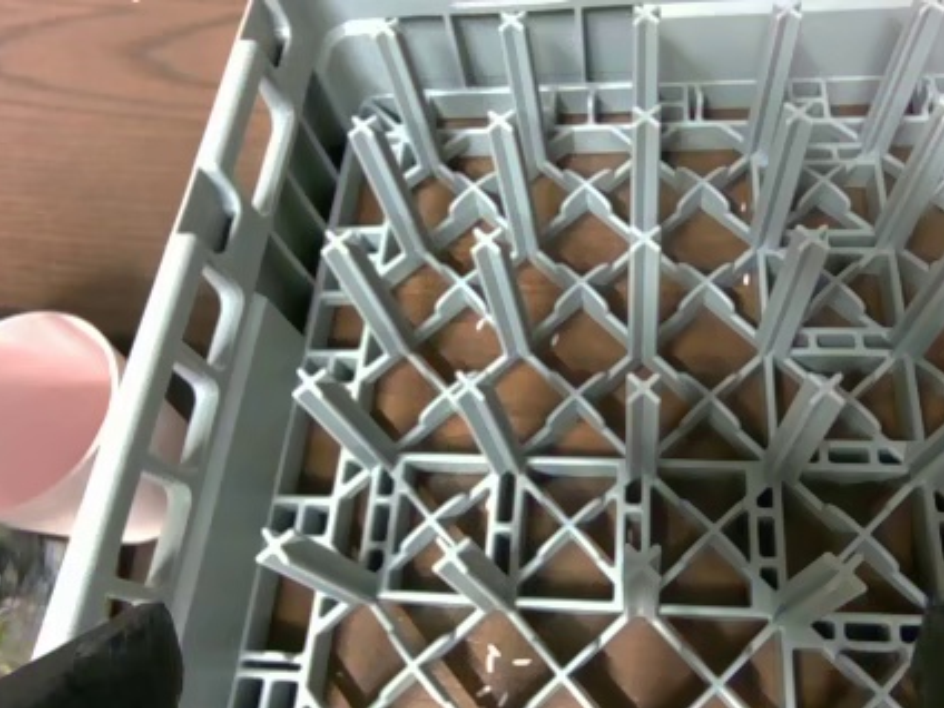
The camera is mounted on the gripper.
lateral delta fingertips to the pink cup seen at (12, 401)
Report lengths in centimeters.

Left: 18.6 centimeters.

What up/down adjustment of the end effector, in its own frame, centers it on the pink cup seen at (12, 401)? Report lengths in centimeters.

Down: 3.3 centimeters.

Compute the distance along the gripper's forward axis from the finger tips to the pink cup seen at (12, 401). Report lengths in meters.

Approximately 0.151 meters.

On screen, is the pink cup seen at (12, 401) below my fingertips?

No.

